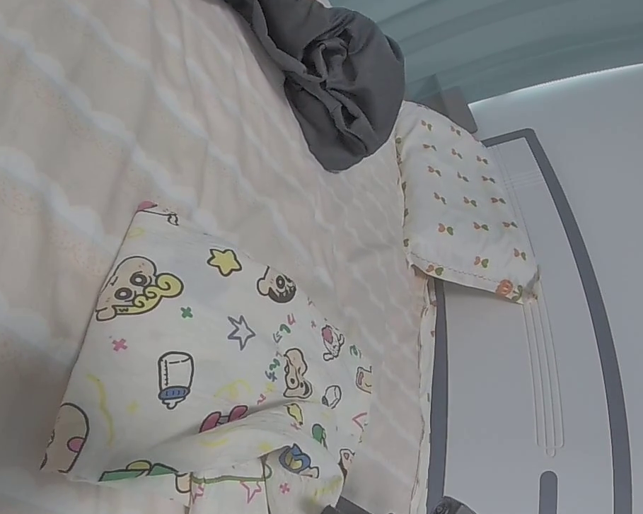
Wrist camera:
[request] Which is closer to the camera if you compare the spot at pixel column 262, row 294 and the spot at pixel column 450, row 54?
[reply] The spot at pixel column 262, row 294.
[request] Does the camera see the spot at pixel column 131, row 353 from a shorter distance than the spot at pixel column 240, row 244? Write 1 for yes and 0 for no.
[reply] 1
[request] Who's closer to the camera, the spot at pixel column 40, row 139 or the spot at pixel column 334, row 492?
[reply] The spot at pixel column 40, row 139.
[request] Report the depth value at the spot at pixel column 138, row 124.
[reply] 25.7 centimeters.
